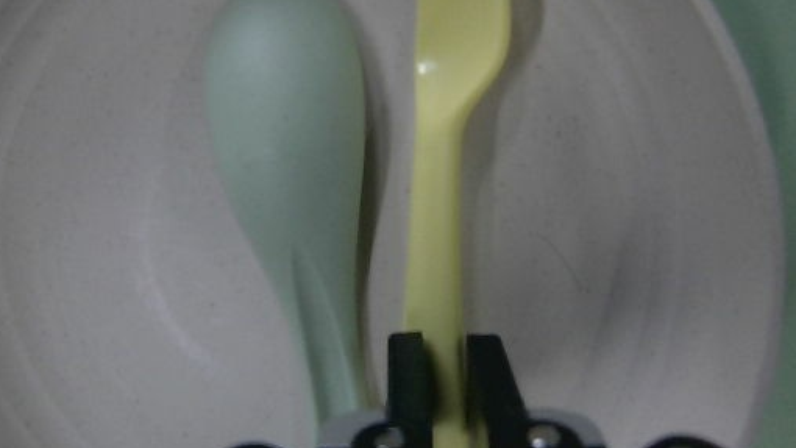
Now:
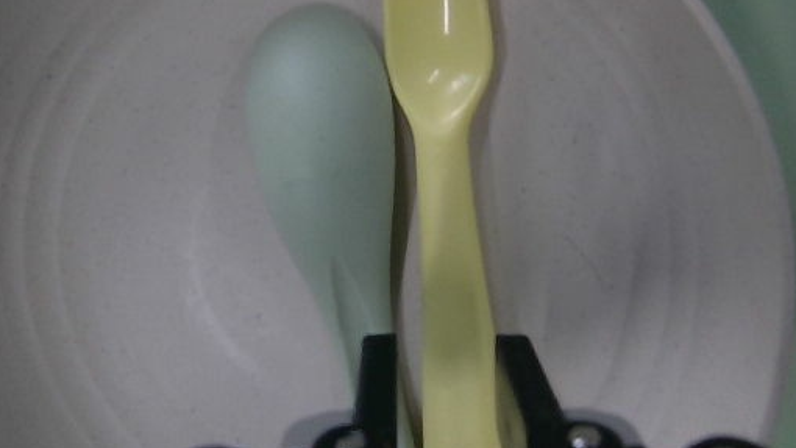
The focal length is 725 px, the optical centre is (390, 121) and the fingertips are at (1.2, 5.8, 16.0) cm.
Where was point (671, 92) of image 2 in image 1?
[665, 88]
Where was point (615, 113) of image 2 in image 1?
[604, 107]
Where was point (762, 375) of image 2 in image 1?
[740, 389]
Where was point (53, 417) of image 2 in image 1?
out of view
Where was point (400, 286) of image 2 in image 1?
[367, 279]
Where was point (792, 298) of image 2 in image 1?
[778, 312]
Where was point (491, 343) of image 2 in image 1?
[462, 342]
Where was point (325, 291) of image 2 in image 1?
[285, 280]
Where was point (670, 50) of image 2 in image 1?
[667, 42]
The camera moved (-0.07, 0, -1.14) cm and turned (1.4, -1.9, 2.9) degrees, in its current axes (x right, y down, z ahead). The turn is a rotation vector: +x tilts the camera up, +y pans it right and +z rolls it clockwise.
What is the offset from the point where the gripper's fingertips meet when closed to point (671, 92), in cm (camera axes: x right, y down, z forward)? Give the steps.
In image 1: (665, 88)
Lens distortion: small
Corrected for the turn = (665, 88) rotated by (-1.4, 1.9, -2.9) degrees = (691, 91)
Parallax in x = 691 - 671 = 20 px
Pixels from centre = 691 - 390 = 301 px
Depth = (focal length * move right - pixels from centre * move ahead) / parallax = (725 * (-0.07) - 301 * (-1.14)) / 20 = (-50.75 - (-343.14)) / 20 = 292.39 / 20 = 14.6 cm
Right of the camera = (x - centre x) * depth / focal length = (671 - 390) * 14.6 / 725 = 5.7 cm
Down from the camera = (y - centre y) * depth / focal length = (92 - 121) * 14.6 / 725 = -0.6 cm
Offset = (right, down, depth) - fingertips = (5.7, -0.6, 14.6) - (1.2, 5.8, 16.0) = (4.5, -6.4, -1.4) cm
Is that point where the fingertips would close? no
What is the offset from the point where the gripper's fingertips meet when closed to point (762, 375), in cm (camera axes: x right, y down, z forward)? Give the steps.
In image 1: (740, 389)
Lens distortion: small
Corrected for the turn = (740, 389) rotated by (-1.4, 1.9, -2.9) degrees = (788, 395)
Parallax in x = 788 - 762 = 26 px
Pixels from centre = 788 - 390 = 398 px
Depth = (focal length * move right - pixels from centre * move ahead) / parallax = (725 * (-0.07) - 398 * (-1.14)) / 26 = (-50.75 - (-453.72)) / 26 = 402.97 / 26 = 15.5 cm
Right of the camera = (x - centre x) * depth / focal length = (762 - 390) * 15.5 / 725 = 8.0 cm
Down from the camera = (y - centre y) * depth / focal length = (375 - 121) * 15.5 / 725 = 5.4 cm
Offset = (right, down, depth) - fingertips = (8.0, 5.4, 15.5) - (1.2, 5.8, 16.0) = (6.8, -0.4, -0.5) cm
Is that point where the fingertips would close? no
